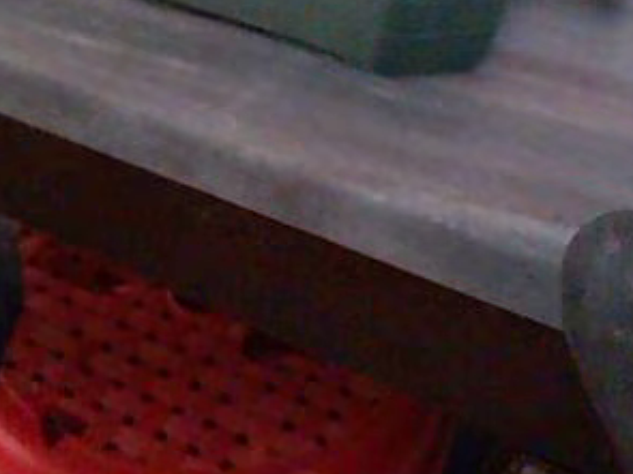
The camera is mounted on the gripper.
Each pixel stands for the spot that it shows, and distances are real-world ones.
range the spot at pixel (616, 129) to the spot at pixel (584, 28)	0.05 m
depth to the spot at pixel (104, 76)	0.19 m
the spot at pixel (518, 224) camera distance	0.17 m
